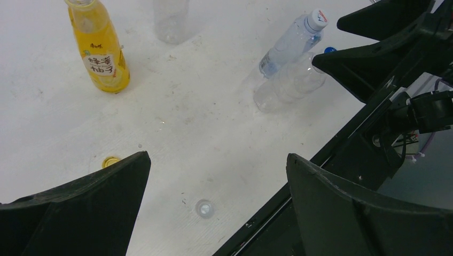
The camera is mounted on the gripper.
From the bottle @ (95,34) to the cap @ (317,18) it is 12in.
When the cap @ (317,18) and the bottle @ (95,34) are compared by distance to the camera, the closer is the bottle.
